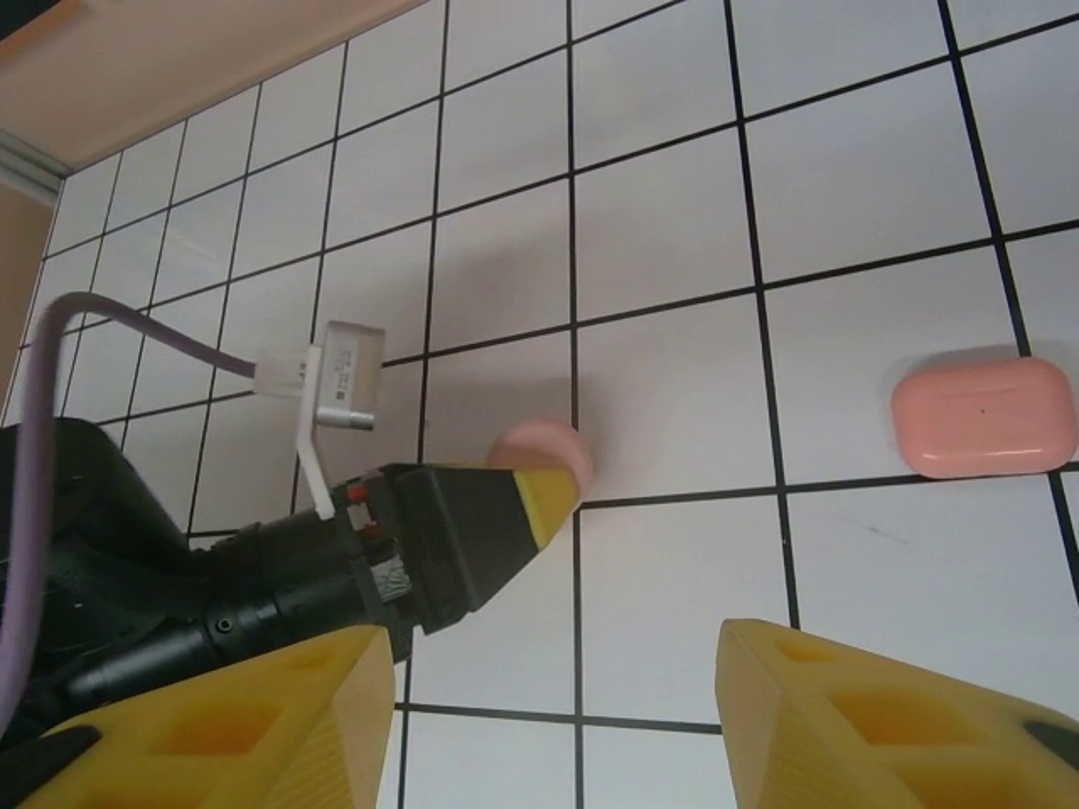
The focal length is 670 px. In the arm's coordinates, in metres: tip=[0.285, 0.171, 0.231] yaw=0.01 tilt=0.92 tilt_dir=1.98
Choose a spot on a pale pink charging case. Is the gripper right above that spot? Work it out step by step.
Pale pink charging case: at (995, 417)
Where the gripper would land: (793, 658)
Error right in the image ≈ 0.088 m
Error up in the image ≈ 0.084 m
Image right, in the arm's axes = (cos(yaw), sin(yaw)) = (cos(0.01), sin(0.01)) = (1.000, 0.010)
Image up, in the arm's axes = (-sin(yaw), cos(yaw)) = (-0.010, 1.000)
Move = error right × image right + error up × image up = 0.088 × (1.000, 0.010) + 0.084 × (-0.010, 1.000) = (0.087, 0.085) m
Goal = tip + move = (0.285, 0.171) + (0.087, 0.085) = (0.372, 0.256) m
Distance to move = √(0.087² + 0.085²) = 0.122 m
Lined up (within 0.02 m)? 0.122 ≥ 0.02, so no
